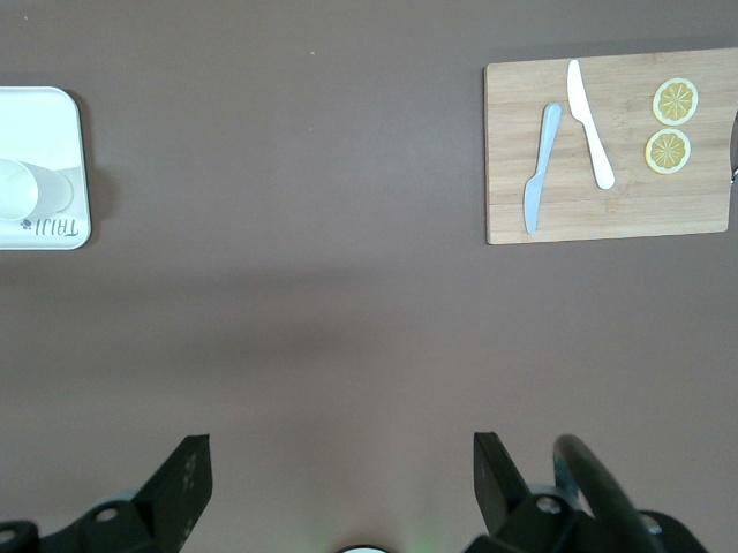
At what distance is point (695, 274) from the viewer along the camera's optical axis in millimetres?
634

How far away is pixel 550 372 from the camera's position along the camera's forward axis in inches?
26.06

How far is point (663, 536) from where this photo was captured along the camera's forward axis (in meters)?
0.091

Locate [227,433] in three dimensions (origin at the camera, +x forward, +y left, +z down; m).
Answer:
(0.687, 0.223, 0.241)

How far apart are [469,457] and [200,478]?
623mm

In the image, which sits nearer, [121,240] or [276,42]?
[276,42]

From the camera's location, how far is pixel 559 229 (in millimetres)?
619

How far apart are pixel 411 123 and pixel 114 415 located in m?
0.624

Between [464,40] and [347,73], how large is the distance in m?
0.161

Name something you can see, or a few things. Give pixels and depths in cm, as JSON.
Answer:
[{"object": "cup", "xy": [23, 188], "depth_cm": 61.1}]

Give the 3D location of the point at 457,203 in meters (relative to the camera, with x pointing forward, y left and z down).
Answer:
(0.624, -0.119, -0.105)

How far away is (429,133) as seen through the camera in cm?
61.0

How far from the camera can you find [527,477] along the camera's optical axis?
2.267ft

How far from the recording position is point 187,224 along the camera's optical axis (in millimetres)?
635

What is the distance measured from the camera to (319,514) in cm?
70.7

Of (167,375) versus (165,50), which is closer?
(165,50)

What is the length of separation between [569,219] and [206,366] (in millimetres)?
567

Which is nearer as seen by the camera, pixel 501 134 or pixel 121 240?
pixel 501 134
